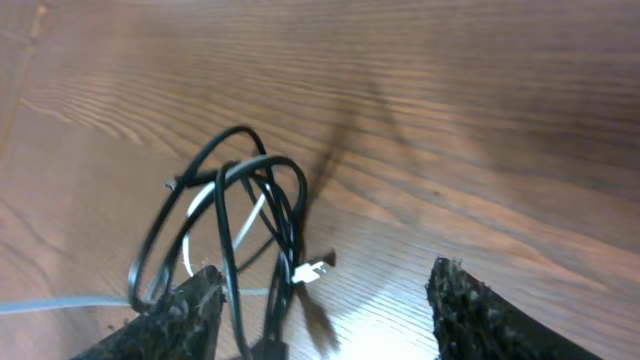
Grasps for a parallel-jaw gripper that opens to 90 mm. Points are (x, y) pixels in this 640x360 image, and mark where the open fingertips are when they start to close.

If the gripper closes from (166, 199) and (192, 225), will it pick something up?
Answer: Yes

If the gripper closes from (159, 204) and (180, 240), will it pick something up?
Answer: Yes

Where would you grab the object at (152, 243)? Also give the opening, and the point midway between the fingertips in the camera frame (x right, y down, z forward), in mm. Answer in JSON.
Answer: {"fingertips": [[160, 205], [187, 231]], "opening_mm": 57, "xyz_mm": [-152, 41, 342]}

